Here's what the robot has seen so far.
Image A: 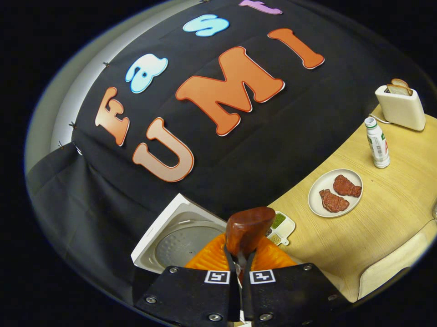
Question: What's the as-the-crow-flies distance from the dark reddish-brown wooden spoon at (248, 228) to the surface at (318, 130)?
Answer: 0.662 metres.

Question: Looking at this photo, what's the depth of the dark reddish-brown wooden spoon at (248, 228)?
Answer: 0.083 metres.

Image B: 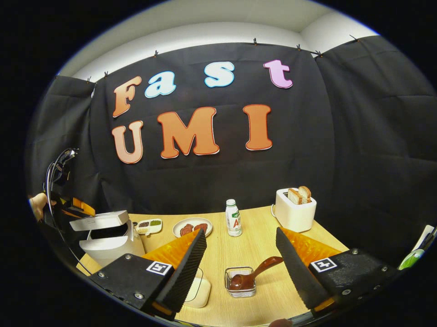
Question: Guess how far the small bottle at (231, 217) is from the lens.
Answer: 0.553 metres.

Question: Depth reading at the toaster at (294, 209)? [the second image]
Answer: 0.471 metres.

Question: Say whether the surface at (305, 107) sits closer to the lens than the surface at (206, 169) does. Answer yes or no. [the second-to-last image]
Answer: Yes.

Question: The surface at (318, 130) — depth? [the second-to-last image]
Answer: 0.533 metres.

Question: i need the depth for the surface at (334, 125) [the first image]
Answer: 0.503 metres.

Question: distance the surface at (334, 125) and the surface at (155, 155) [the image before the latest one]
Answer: 0.903 metres.

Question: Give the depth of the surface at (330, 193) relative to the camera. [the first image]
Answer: 0.390 metres.

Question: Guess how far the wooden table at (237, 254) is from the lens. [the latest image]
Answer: 0.445 metres.

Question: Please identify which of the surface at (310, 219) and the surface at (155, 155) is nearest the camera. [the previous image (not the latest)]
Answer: The surface at (310, 219).

